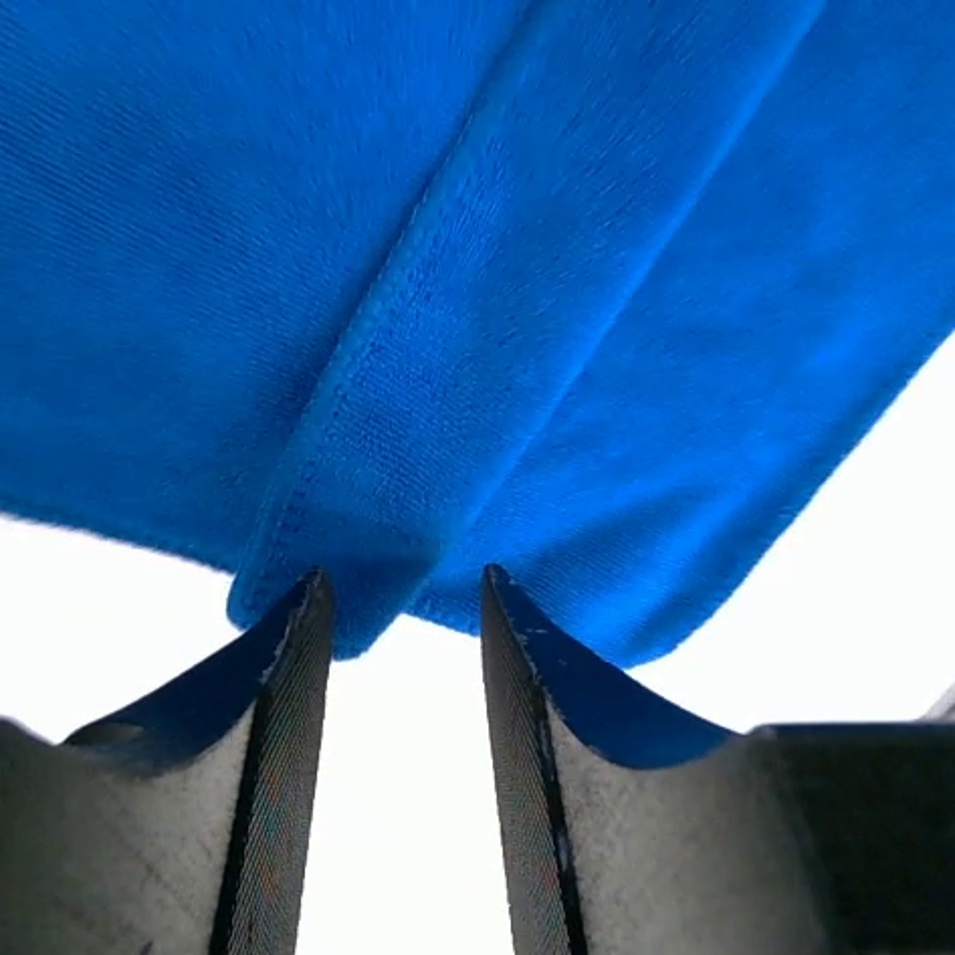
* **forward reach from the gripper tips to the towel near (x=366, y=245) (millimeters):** 29
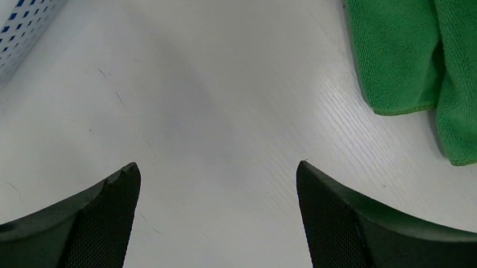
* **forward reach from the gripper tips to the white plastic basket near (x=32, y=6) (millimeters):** 110
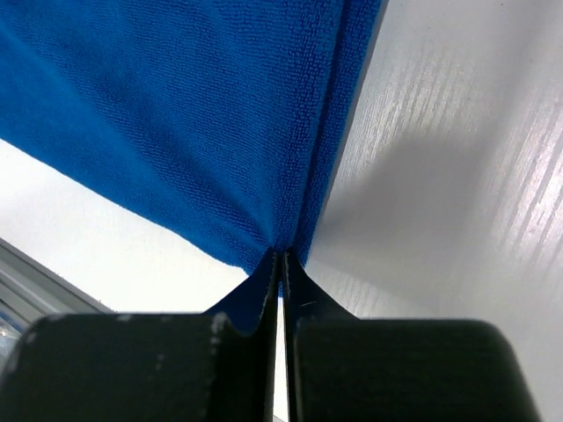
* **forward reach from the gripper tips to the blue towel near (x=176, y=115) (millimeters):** 56
